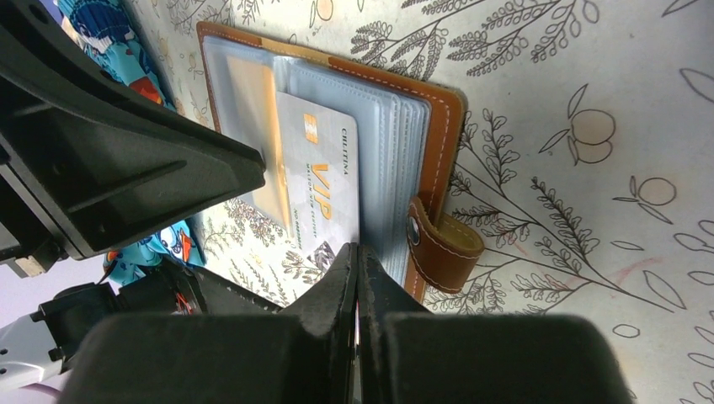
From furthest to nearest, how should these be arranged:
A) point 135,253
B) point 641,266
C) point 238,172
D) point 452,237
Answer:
1. point 135,253
2. point 238,172
3. point 452,237
4. point 641,266

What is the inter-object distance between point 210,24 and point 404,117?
135 mm

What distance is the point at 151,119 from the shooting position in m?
0.165

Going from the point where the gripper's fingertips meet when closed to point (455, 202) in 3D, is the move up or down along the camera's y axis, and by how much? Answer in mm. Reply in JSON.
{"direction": "up", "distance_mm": 20}

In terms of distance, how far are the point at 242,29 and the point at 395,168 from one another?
11.3cm

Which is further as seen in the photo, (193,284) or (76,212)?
(193,284)

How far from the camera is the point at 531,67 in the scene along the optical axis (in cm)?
9.2

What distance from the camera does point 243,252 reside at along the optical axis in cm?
28.8

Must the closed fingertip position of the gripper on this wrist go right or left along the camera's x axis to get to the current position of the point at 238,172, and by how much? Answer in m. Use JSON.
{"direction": "left", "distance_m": 0.057}

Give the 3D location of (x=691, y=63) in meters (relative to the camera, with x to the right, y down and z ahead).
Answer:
(0.066, -0.028, 0.072)

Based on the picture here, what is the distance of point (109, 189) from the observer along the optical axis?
153mm

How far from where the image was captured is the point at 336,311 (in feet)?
0.257

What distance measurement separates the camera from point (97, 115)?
137 millimetres

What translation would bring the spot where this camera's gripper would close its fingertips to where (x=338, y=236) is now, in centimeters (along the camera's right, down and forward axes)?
(-0.9, -0.5, 1.1)

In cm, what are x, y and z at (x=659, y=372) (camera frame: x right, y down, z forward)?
(8.1, 4.5, 9.8)

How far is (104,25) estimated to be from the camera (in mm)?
247

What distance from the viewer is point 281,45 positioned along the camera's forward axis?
15.4 cm

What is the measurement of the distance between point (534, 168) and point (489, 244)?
0.031m

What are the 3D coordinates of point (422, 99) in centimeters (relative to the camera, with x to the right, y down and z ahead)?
(1.9, -3.3, 11.2)

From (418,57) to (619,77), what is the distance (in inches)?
2.17

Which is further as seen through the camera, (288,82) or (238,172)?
(238,172)

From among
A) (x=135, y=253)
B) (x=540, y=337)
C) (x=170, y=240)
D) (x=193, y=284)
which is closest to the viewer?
(x=540, y=337)

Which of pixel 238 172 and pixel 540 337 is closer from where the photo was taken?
pixel 540 337

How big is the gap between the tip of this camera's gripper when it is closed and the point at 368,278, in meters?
0.048

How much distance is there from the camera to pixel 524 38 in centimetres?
9.1

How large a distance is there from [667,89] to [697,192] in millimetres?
23

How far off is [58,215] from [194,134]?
0.063 metres
